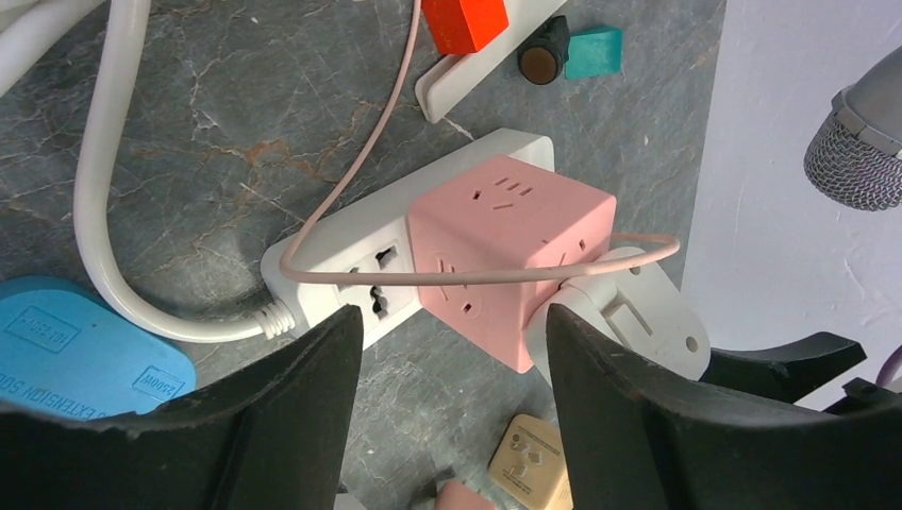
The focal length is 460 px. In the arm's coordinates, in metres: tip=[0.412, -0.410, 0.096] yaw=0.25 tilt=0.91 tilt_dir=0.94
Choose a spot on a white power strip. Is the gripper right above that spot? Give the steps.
White power strip: pixel (358, 241)
Spot straight below the gripper: (361, 271)
Offset right in the image ≈ -0.001 m
Offset up in the image ≈ 0.014 m
Image right, in the arm's axes = (cos(yaw), sin(yaw)) = (cos(0.25), sin(0.25)) = (0.969, 0.247)
Image up, in the arm's axes = (-sin(yaw), cos(yaw)) = (-0.247, 0.969)
Move = offset right × image right + offset up × image up = -0.001 × (0.969, 0.247) + 0.014 × (-0.247, 0.969) = (-0.004, 0.013) m
Target = tip + move = (0.412, -0.410) + (-0.004, 0.013) = (0.408, -0.397) m
Length of the move = √((-0.004)² + 0.013²) = 0.014 m
Lined up (within 0.02 m)? 0.014 < 0.02, so yes
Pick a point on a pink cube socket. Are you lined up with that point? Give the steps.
Pink cube socket: pixel (512, 217)
Spot straight below the gripper: (361, 271)
Offset right in the image ≈ 0.040 m
Offset up in the image ≈ 0.023 m
Image right, in the arm's axes = (cos(yaw), sin(yaw)) = (cos(0.25), sin(0.25)) = (0.969, 0.247)
Image up, in the arm's axes = (-sin(yaw), cos(yaw)) = (-0.247, 0.969)
Move = offset right × image right + offset up × image up = 0.040 × (0.969, 0.247) + 0.023 × (-0.247, 0.969) = (0.033, 0.032) m
Target = tip + move = (0.412, -0.410) + (0.033, 0.032) = (0.445, -0.378) m
Length of the move = √(0.033² + 0.032²) = 0.046 m
Lined up (within 0.02 m)? 0.046 ≥ 0.02, so no
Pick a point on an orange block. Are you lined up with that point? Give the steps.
Orange block: pixel (462, 26)
Spot straight below the gripper: (361, 271)
Offset right in the image ≈ 0.062 m
Offset up in the image ≈ 0.095 m
Image right, in the arm's axes = (cos(yaw), sin(yaw)) = (cos(0.25), sin(0.25)) = (0.969, 0.247)
Image up, in the arm's axes = (-sin(yaw), cos(yaw)) = (-0.247, 0.969)
Move = offset right × image right + offset up × image up = 0.062 × (0.969, 0.247) + 0.095 × (-0.247, 0.969) = (0.037, 0.107) m
Target = tip + move = (0.412, -0.410) + (0.037, 0.107) = (0.449, -0.303) m
Length of the move = √(0.037² + 0.107²) = 0.113 m
Lined up (within 0.02 m)? 0.113 ≥ 0.02, so no
